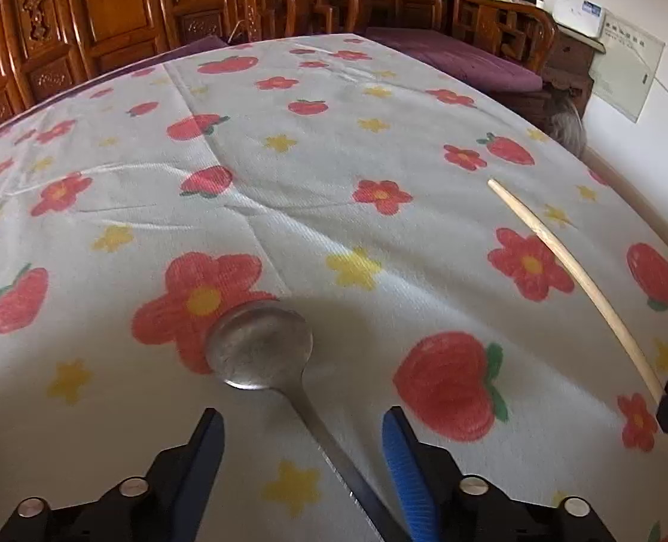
Estimate the camera's range to the spot at <508, 328>. Reply in plain English.
Answer:
The spot at <508, 328> sits about 163 millimetres away.
Give me the depth of the metal spoon near <261, 345>. Reply in plain English.
Answer:
146 millimetres from the camera.
What distance separates the flowered tablecloth near <305, 168> from the camera? Reply in plain English.
Answer:
Roughly 238 millimetres.
How far does the spot at <588, 196> lie from the point of view of this shot? Reply in plain English.
Answer:
The camera is 258 millimetres from the spot at <588, 196>.
Give the 3D distance separating the flowered tablecloth near <305, 168> and the metal spoon near <261, 345>. Reply in plain English.
Answer:
135 millimetres
